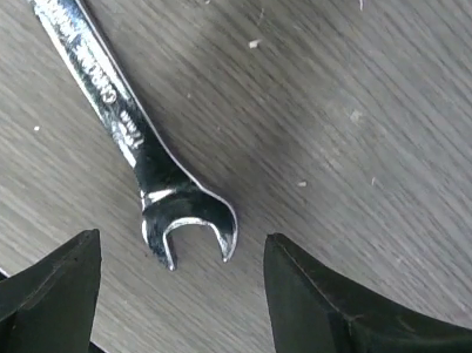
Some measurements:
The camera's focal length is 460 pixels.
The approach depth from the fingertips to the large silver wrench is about 0.6 inches.
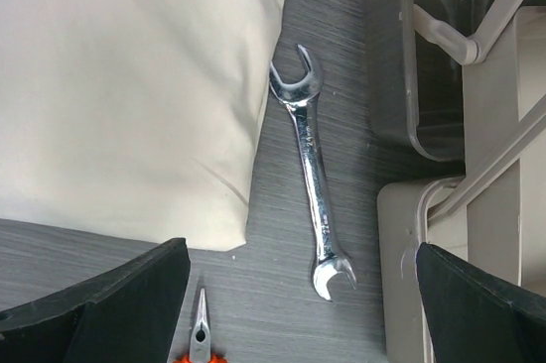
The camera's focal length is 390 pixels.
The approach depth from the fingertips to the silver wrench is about 7.7 inches.
